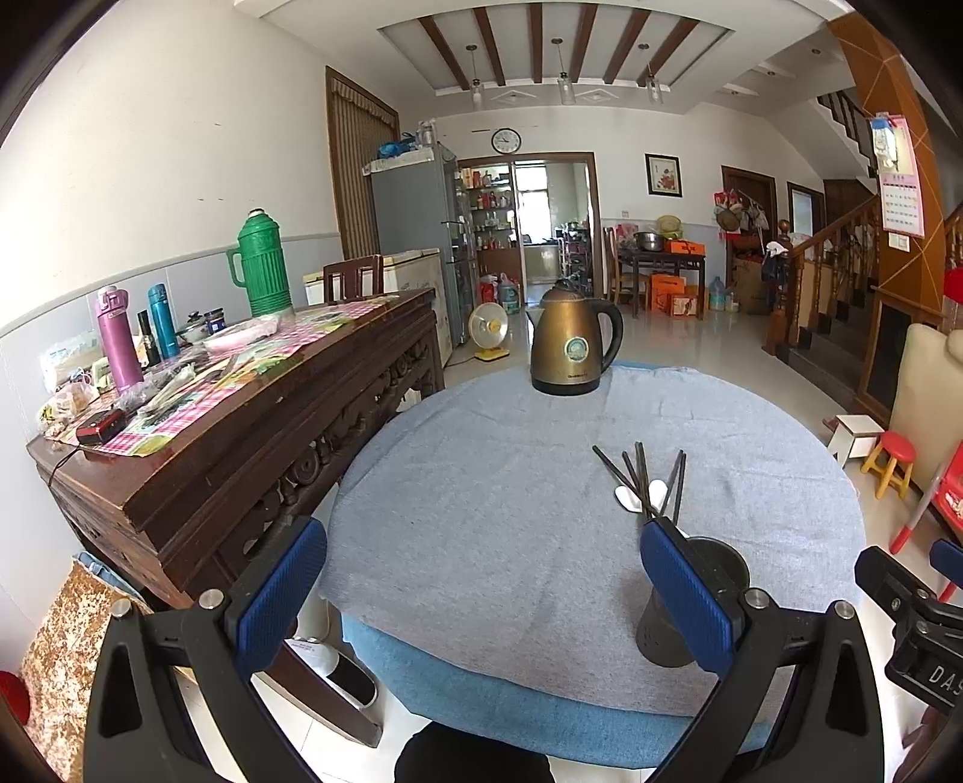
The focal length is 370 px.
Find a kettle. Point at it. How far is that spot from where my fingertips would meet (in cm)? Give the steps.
Where the fingertips would meet: at (480, 510), depth ≈ 13.1 cm
Kettle: at (570, 362), depth ≈ 73.9 cm
Ahead = object depth - fingertip depth = 73.9 - 13.1 = 60.8 cm
Right of the fingertips ≈ 18.4 cm
Down from the fingertips ≈ -13.9 cm
Straight-line distance = √(ahead² + right² + down²) = √(60.8² + 18.4² + (-13.9)²) = 65.0 cm
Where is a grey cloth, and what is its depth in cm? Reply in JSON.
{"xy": [483, 539], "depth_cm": 43.4}
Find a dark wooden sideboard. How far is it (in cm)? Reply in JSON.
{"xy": [179, 517], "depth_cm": 26.8}
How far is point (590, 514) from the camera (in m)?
0.451
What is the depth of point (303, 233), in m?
1.903
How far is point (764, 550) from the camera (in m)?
0.332
